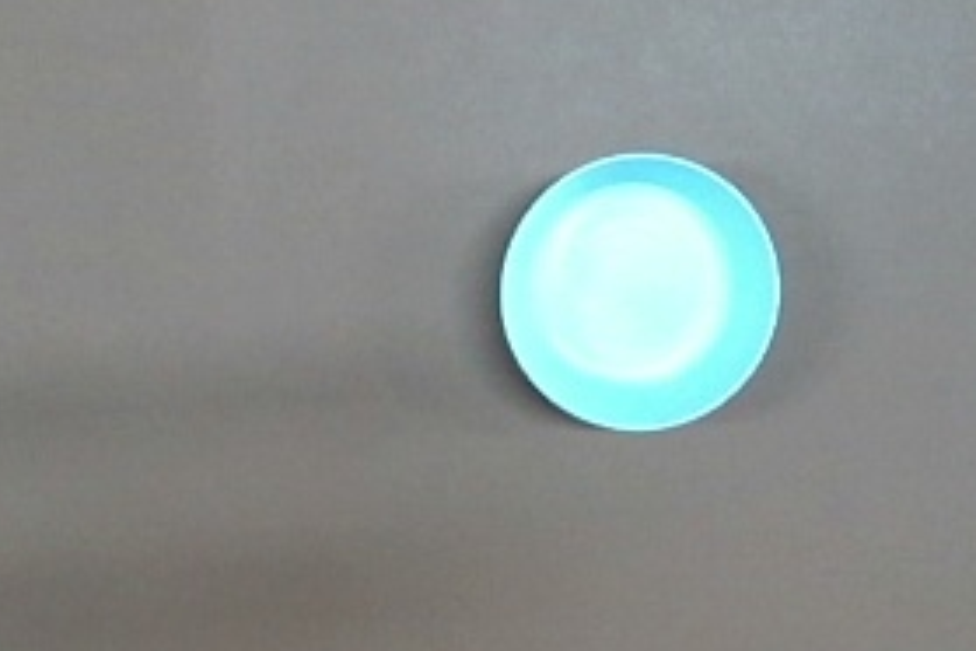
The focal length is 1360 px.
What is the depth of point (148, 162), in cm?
62.3
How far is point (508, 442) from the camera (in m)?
0.637
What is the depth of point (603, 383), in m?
0.622
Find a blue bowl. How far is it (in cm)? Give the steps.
Location: (638, 267)
Opposite edges: (501, 292), (778, 292)
Size in pixels = 778 - 501 = 277 px
Physical size ≈ 12.3 cm
Depth = focal length · physical size / size in pixels = 1360 · 12.3 / 277 = 60.4 cm
